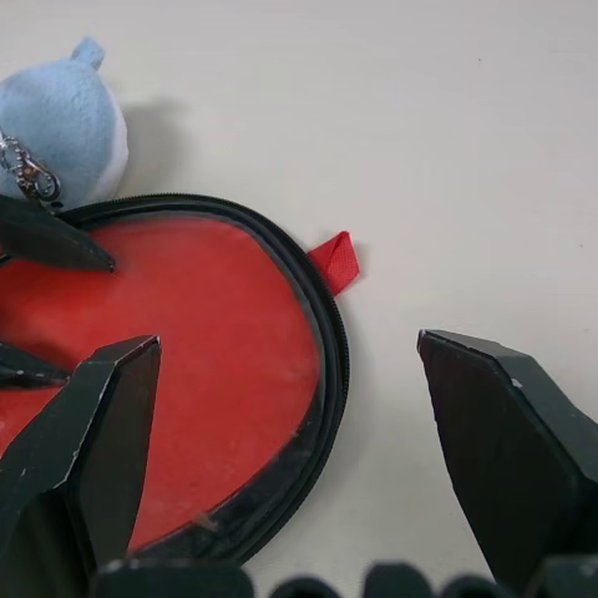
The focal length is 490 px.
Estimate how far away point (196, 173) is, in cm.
25.8
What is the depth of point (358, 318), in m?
0.20
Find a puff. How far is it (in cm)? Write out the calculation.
Location: (54, 122)
Edge pixels: (25, 69), (67, 208)
Apparent size = sqrt((67 - 25)**2 + (208 - 69)**2) = 145 px
Physical size ~ 6.4 cm
Depth = focal length * physical size / apparent size = 490 * 6.4 / 145 = 21.6 cm
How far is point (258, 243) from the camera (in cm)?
21.4
